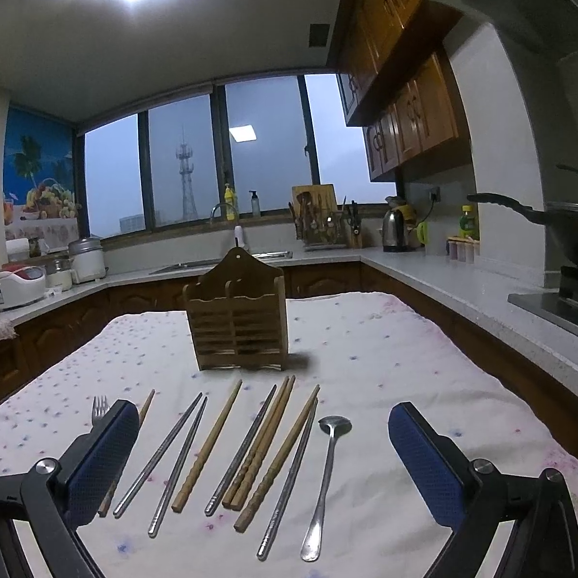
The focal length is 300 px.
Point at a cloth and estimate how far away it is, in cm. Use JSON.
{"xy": [370, 352], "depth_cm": 44.1}
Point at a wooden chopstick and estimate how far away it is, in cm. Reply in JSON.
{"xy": [181, 499], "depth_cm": 20.3}
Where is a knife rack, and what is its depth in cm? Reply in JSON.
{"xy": [235, 308], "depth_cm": 41.3}
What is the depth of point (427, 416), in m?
0.264
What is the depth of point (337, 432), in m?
0.273
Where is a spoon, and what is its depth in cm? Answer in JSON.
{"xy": [335, 426], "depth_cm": 27.6}
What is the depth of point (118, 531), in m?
0.167
